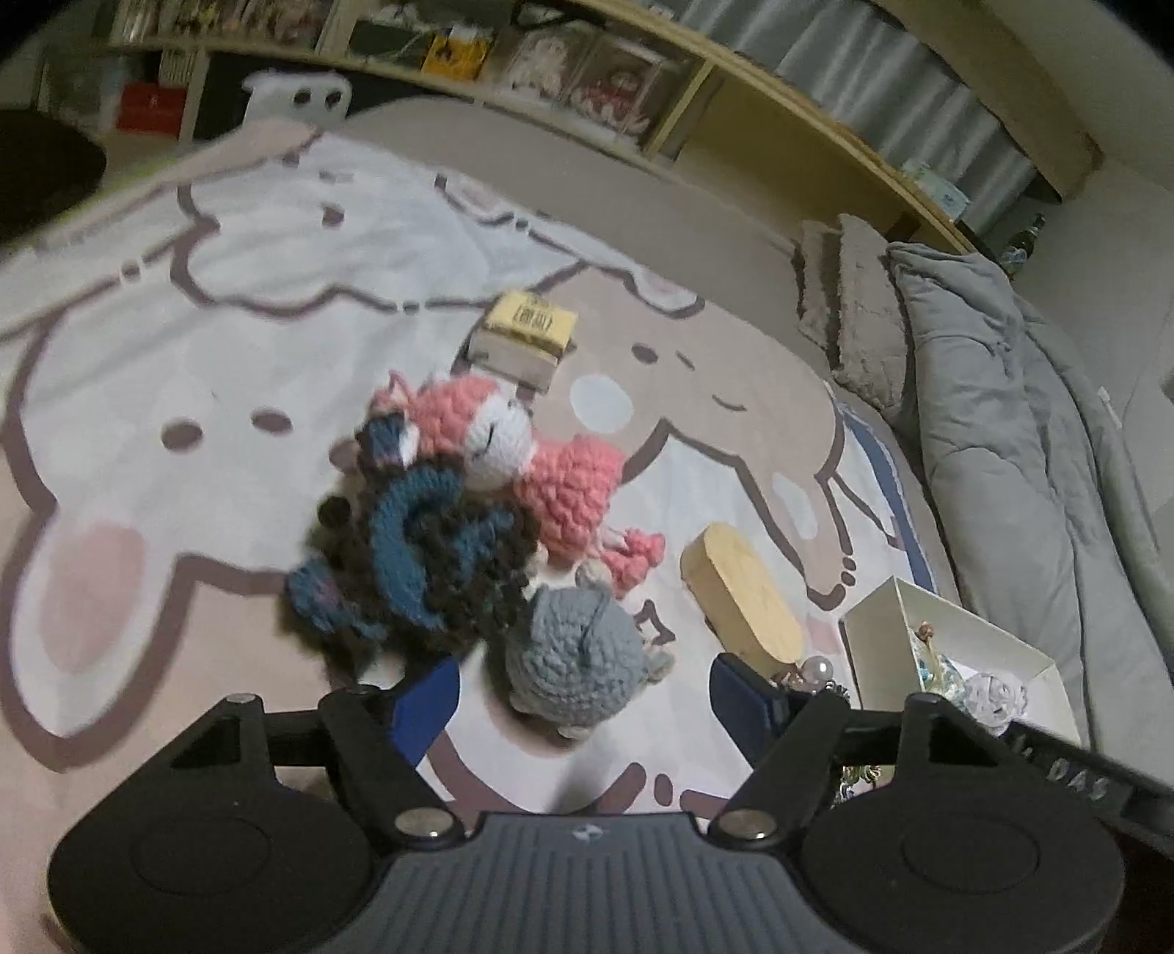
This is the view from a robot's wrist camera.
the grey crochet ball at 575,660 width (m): 0.055
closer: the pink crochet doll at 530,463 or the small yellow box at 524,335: pink crochet doll
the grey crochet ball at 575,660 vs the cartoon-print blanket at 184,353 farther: cartoon-print blanket
